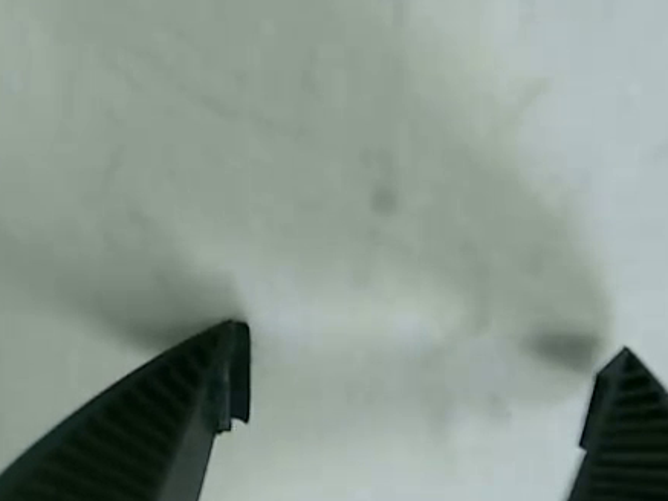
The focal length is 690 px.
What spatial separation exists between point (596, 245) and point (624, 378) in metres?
0.02

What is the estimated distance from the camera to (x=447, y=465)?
13.5cm

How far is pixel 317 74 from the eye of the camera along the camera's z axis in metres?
0.11

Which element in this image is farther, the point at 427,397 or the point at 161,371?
the point at 427,397

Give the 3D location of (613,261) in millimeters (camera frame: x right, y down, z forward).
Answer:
(47, 2, 120)

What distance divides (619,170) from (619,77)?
15mm

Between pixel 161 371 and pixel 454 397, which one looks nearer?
pixel 161 371

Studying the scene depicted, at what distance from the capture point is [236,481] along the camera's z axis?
136mm

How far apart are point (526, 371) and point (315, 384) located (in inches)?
1.50

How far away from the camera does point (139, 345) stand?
0.410 feet

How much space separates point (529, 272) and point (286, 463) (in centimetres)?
5.9

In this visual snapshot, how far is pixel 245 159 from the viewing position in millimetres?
112

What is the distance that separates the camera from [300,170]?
0.369 ft

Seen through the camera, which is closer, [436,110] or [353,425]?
[436,110]

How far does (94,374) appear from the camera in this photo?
0.13 metres

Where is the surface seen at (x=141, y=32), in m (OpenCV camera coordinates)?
(-0.029, -0.033, 0.104)

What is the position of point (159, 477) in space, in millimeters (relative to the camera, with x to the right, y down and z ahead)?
(-23, 30, 89)

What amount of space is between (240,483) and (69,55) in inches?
3.37

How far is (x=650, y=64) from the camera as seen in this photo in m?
0.11

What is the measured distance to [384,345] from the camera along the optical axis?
12.5 cm
